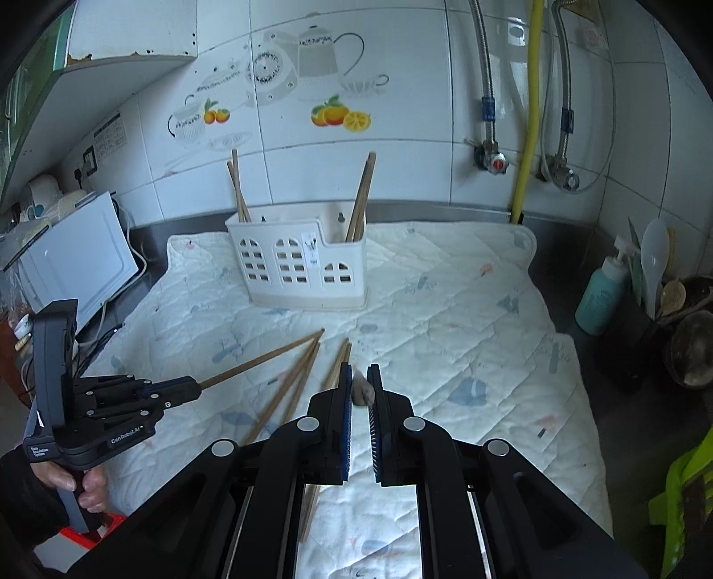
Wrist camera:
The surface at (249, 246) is 4.1 in above the counter.
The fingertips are 5.7 in off the counter.
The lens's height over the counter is 10.0 in.
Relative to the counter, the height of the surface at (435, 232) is 2.6 in.
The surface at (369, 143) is 8.3 in above the counter.
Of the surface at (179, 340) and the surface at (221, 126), the surface at (179, 340) is lower.
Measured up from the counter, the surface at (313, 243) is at 4.2 in.
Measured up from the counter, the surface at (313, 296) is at 0.9 in.
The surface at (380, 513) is 0.0 in above the counter.
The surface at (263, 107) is 12.0 in above the counter.
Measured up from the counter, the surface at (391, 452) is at 6.9 in.
